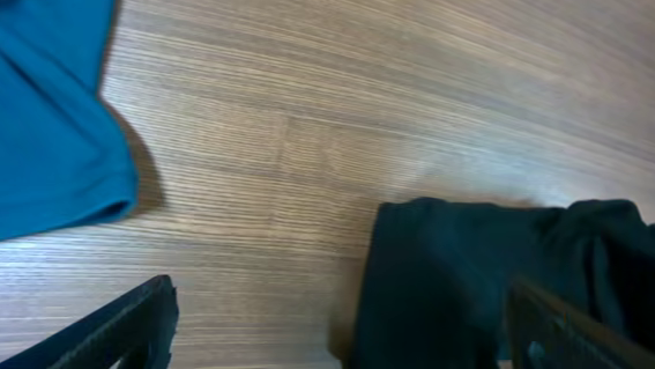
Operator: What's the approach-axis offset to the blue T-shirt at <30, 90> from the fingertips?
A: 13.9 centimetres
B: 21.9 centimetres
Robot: A
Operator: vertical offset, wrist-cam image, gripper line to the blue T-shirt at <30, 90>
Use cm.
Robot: Up by 1.5 centimetres.
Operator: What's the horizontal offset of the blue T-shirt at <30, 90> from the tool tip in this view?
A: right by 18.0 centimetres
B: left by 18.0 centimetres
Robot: B
